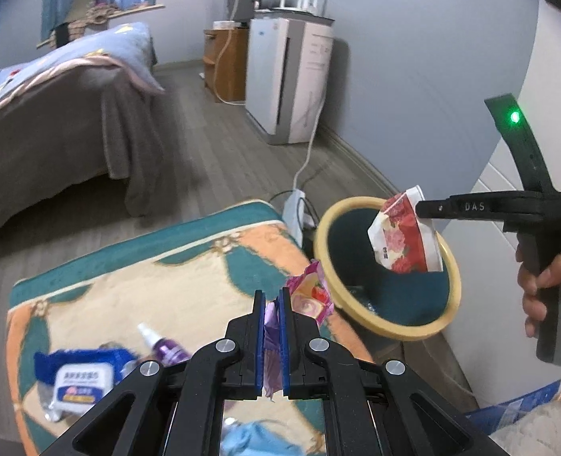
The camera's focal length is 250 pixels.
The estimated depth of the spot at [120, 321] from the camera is 25.2 centimetres.
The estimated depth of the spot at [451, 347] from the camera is 48.1 centimetres.
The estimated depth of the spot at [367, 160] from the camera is 90.9 centimetres.
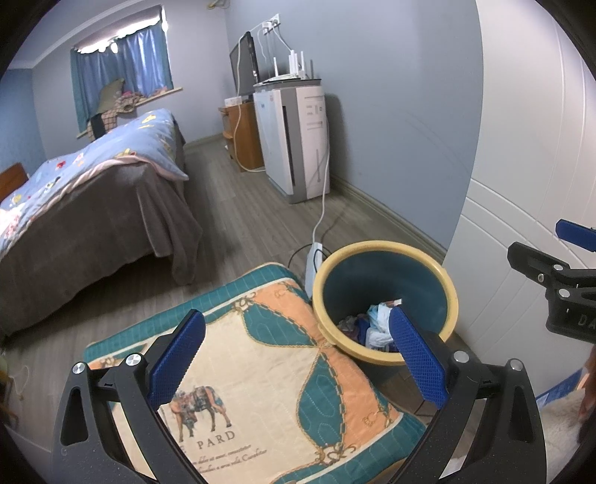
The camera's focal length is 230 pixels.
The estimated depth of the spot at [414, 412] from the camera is 37.7 centimetres.
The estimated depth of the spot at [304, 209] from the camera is 108.5 centimetres.
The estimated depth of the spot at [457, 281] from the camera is 47.3 centimetres.
